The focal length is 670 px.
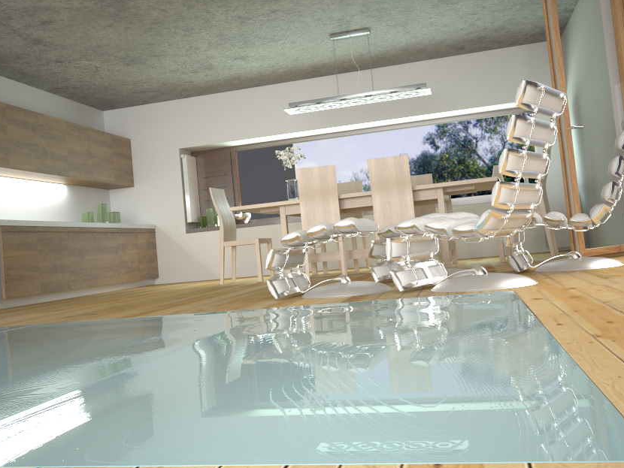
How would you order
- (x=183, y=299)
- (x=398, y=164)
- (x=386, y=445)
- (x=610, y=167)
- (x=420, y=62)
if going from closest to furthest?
(x=386, y=445)
(x=610, y=167)
(x=183, y=299)
(x=398, y=164)
(x=420, y=62)

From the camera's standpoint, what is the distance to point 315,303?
11.3 feet

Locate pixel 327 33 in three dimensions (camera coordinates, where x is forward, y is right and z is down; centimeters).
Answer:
(673, 16, -204)

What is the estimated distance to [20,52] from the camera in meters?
6.35

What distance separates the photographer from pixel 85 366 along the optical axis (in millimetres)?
1925

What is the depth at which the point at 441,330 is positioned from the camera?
2025 mm

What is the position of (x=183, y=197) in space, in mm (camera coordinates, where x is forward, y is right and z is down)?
(8861, -1717, -494)

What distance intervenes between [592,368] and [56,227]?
6.29 meters

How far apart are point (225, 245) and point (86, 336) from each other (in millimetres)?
4092

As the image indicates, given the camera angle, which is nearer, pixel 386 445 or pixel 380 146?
pixel 386 445

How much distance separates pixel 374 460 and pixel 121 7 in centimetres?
539

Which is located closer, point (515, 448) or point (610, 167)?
point (515, 448)

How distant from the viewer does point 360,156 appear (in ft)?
28.7

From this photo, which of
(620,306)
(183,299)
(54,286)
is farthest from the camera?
(54,286)

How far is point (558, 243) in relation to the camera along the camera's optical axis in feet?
24.3

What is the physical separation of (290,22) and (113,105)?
3.55 m

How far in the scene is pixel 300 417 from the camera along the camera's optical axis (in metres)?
1.12

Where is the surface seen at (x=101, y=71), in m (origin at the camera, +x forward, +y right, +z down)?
(7.26, -2.33, -1.80)

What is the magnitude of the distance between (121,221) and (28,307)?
11.2 feet

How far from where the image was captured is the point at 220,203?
7.02 meters

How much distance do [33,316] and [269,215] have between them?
484 centimetres

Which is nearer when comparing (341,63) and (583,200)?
(583,200)

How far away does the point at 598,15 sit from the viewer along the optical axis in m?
5.41
